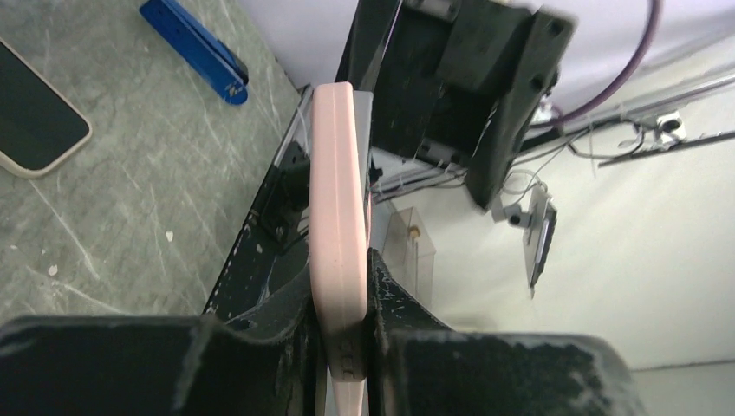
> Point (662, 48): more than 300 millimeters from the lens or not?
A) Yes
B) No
A
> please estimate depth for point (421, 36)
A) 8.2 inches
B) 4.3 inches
A
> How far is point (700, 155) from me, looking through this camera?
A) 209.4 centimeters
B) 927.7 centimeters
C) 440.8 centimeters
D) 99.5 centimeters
D
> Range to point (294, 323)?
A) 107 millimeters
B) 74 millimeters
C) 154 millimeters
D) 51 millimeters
B
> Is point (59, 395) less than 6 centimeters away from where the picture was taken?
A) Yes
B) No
A
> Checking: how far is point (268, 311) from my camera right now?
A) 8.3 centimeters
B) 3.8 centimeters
A
